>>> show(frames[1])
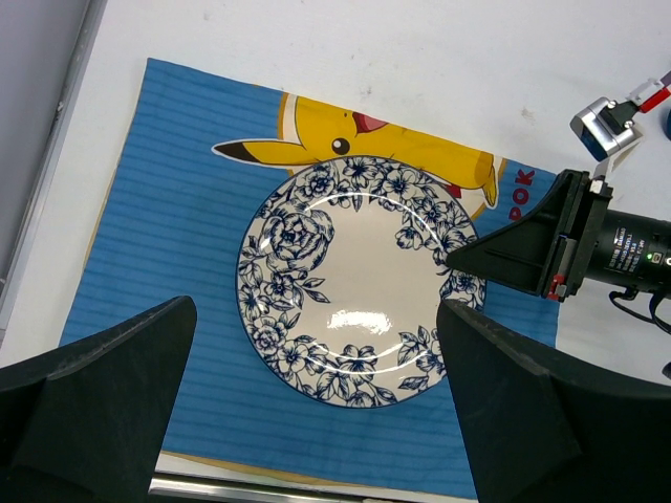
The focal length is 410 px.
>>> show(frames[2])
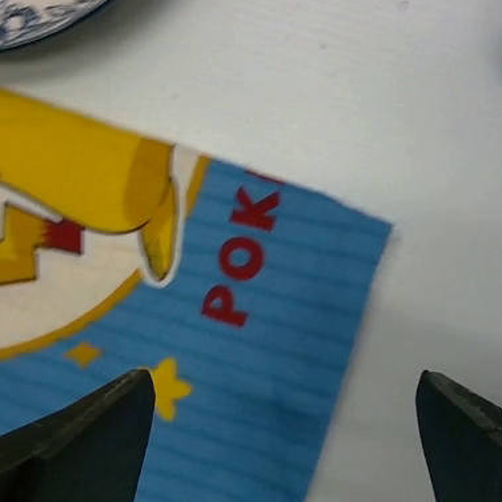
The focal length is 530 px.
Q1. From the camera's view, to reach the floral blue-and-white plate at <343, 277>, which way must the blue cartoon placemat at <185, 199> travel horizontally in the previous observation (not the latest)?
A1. Right

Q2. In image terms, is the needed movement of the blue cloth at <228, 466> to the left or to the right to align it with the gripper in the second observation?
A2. Right

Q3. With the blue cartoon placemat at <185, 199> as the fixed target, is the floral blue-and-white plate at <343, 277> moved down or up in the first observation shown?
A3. Up

